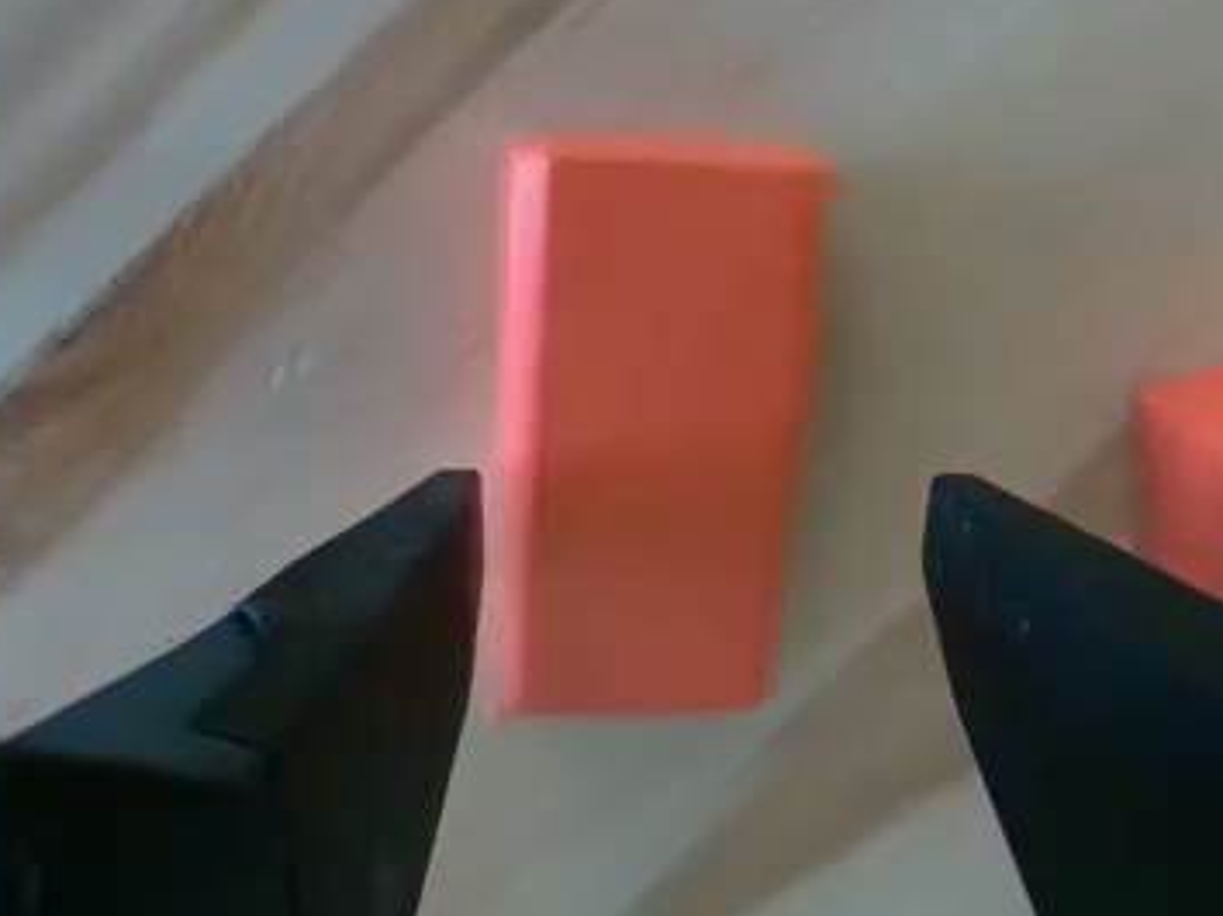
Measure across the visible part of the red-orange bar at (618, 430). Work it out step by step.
Actual size ~ 3.2 cm
Endpoints: (497, 424), (800, 440)
Apparent size = sqrt((800 - 497)**2 + (440 - 424)**2) = 303 px
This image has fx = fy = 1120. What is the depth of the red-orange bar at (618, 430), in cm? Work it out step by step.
Distance = focal length * actual size / apparent size = 1120 * 3.2 / 303 = 11.8 cm
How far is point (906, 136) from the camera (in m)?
0.124
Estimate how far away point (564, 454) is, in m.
0.113
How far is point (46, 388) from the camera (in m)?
0.116
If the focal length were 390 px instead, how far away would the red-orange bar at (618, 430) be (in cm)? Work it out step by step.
Distance = focal length * actual size / apparent size = 390 * 3.2 / 303 = 4.1 cm
